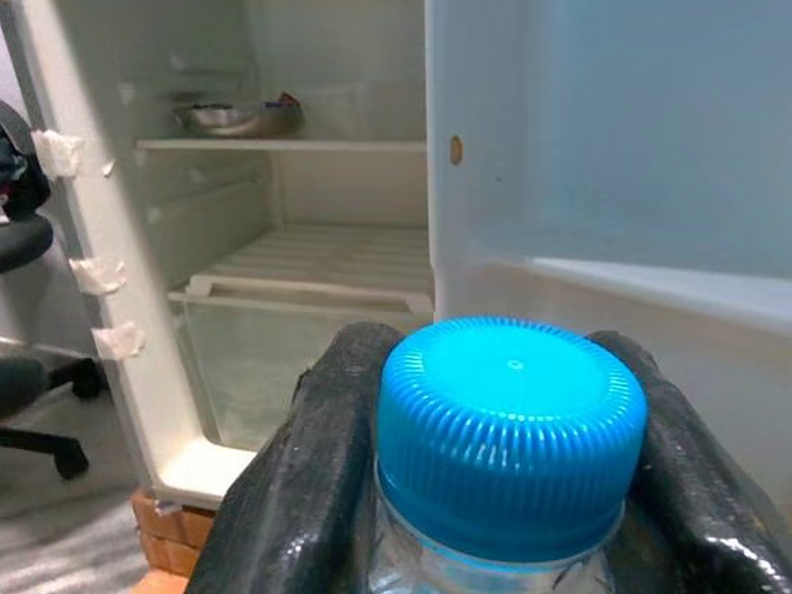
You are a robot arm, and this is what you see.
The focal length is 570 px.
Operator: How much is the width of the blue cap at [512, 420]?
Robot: Around 3.0 centimetres across.
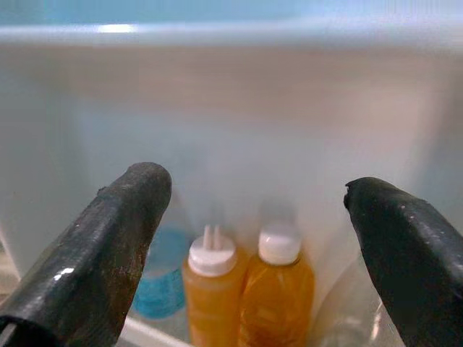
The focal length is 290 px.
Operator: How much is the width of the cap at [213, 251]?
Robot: Around 3.7 centimetres across.
